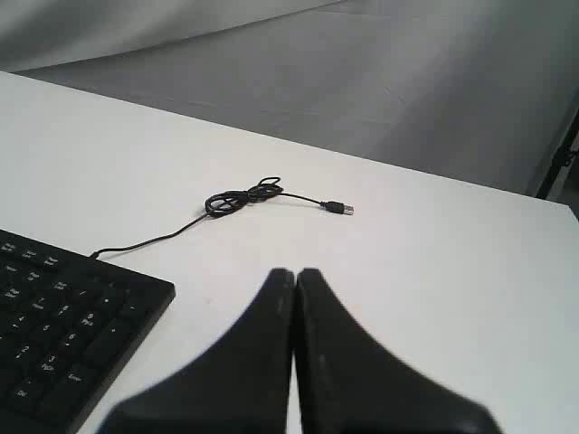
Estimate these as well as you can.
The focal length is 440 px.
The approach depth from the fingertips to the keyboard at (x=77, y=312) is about 16.4 cm.
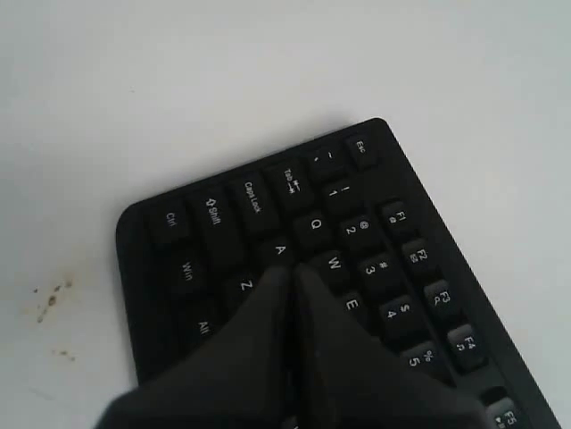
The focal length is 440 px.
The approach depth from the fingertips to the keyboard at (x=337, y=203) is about 8.5 cm.
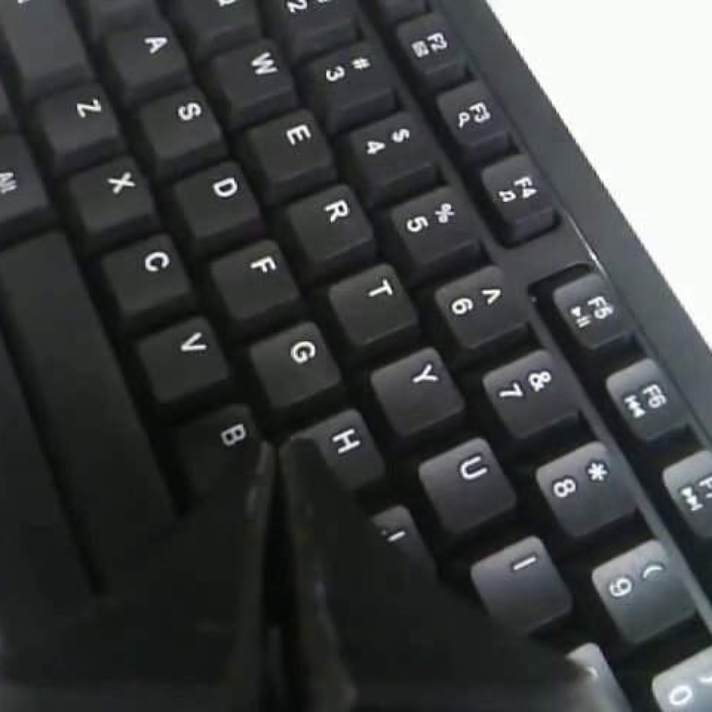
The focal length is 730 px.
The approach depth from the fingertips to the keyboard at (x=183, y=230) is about 4.5 cm.
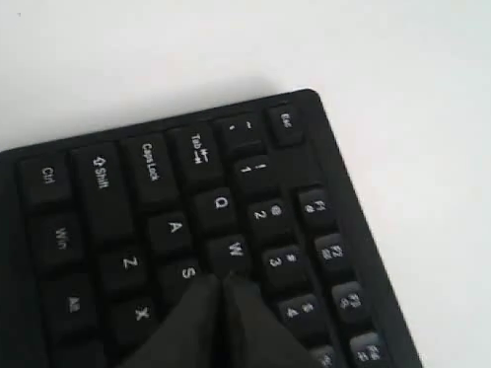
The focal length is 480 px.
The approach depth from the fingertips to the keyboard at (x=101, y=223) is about 6.1 cm.
